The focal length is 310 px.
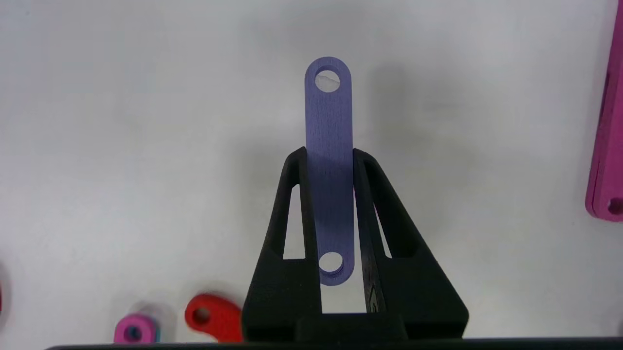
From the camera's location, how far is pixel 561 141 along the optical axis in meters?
0.166

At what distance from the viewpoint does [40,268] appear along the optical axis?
0.566ft

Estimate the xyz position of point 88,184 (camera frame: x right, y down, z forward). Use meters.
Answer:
(-0.121, 0.007, 0.172)

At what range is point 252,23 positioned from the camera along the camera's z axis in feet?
0.554

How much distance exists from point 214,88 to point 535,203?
0.601 feet

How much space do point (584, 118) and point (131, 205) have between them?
0.815 feet

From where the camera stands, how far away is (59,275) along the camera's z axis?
6.79 inches

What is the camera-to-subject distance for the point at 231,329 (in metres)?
0.165

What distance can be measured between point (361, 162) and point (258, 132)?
0.073 m

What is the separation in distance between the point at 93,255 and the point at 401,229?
16.9 cm

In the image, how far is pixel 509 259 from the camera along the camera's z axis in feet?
0.548

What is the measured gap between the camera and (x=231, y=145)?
0.556 feet

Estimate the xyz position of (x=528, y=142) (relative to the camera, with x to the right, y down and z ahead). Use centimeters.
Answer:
(11.8, -1.6, 16.6)

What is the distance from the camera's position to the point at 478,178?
0.167 meters

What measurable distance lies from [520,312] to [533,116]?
10.5 cm

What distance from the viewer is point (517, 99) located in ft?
0.546

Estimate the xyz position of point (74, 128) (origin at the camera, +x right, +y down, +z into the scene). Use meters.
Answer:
(-0.129, -0.024, 0.171)

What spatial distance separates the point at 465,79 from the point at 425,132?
36mm
